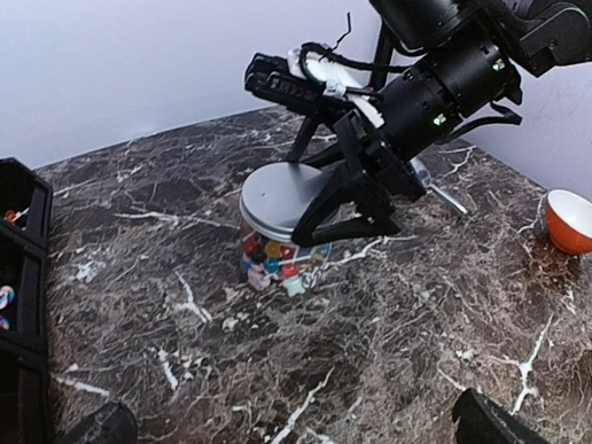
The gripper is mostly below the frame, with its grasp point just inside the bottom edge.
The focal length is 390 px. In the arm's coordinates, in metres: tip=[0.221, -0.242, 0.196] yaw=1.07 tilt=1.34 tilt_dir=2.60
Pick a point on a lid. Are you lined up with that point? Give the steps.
Lid: pixel (278, 193)
Where the gripper would land, going straight down: below the image
Gap right in the image: about 0.000 m
Gap up in the image: about 0.235 m
Image right, in the arm's axes = (cos(yaw), sin(yaw)) = (cos(1.07), sin(1.07)) = (0.480, 0.877)
Image up, in the arm's axes = (-sin(yaw), cos(yaw)) = (-0.877, 0.480)
Move = gap right * image right + gap up * image up = 0.000 * (0.480, 0.877) + 0.235 * (-0.877, 0.480) = (-0.206, 0.113) m
New position = tip + move = (0.221, -0.242) + (-0.206, 0.113) = (0.015, -0.129) m
Length of the move = sqrt((-0.206)^2 + 0.113^2) = 0.235 m
Lined up (within 0.02 m)? 0.235 >= 0.02, so no
